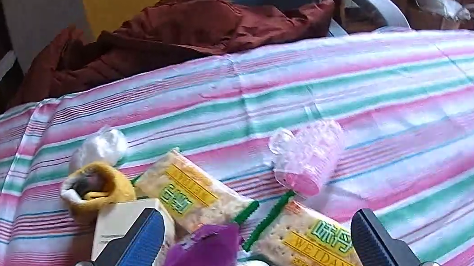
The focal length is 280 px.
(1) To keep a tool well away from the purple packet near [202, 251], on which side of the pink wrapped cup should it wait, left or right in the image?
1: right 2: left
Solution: 1
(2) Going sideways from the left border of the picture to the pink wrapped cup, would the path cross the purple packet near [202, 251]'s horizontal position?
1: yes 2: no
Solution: 1
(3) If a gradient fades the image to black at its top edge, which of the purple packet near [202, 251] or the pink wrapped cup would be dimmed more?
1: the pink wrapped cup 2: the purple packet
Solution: 1
